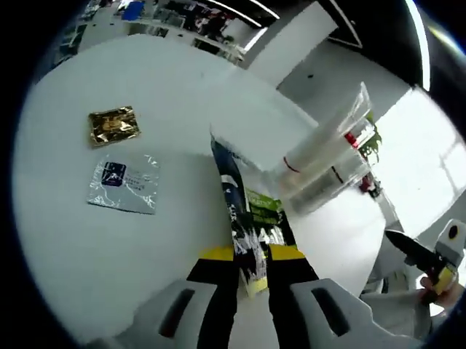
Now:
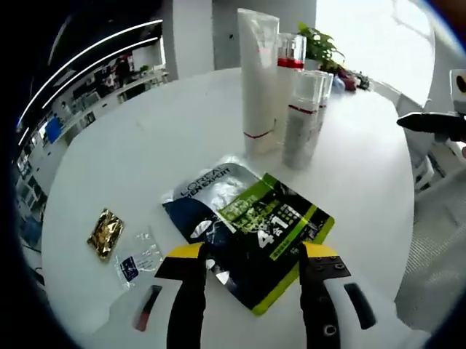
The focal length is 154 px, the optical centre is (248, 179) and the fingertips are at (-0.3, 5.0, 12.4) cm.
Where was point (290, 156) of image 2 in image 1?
[302, 200]
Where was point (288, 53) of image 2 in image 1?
[356, 133]
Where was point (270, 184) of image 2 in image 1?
[278, 208]
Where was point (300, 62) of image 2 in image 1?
[357, 144]
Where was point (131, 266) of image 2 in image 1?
[118, 173]
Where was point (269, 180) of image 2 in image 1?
[279, 204]
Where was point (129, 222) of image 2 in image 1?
[145, 138]
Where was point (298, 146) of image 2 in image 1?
[316, 198]
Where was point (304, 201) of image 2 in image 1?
[292, 237]
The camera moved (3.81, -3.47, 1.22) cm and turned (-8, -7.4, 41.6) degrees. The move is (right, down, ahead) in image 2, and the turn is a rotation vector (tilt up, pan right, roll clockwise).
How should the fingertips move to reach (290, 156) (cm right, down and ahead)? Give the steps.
In image 1: (302, 200)
Lens distortion: small
Without the rotation = (302, 200) rotated by (8, 7.4, -41.6) degrees = (317, 130)
Disparity in x = 317 - 290 = 27 px
Pixels from centre = 317 - 248 = 69 px
Depth = (focal length * move right - pixels from centre * move ahead) / disparity = (154 * 3.81 - 69 * 1.22) / 27 = (586.74 - 84.18) / 27 = 502.56 / 27 = 18.6 cm
Right of the camera = (x - centre x) * depth / focal length = (290 - 248) * 18.6 / 154 = 5.1 cm
Down from the camera = (y - centre y) * depth / focal length = (156 - 179) * 18.6 / 154 = -2.8 cm
From the fingertips = (right, down, depth) - fingertips = (5.1, -2.8, 18.6) - (-0.3, 5.0, 12.4) = (5.4, -7.8, 6.2) cm
Between the fingers? no
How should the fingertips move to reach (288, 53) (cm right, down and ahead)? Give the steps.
In image 1: (356, 133)
Lens distortion: too large to triangulate
Depth by eye: about 13.7 cm
Right of the camera: about 4.9 cm
Down from the camera: about -15.4 cm
From the fingertips = (right, down, depth) - fingertips = (4.9, -15.4, 13.7) - (-0.3, 5.0, 12.4) = (5.2, -20.4, 1.3) cm
Between the fingers? no
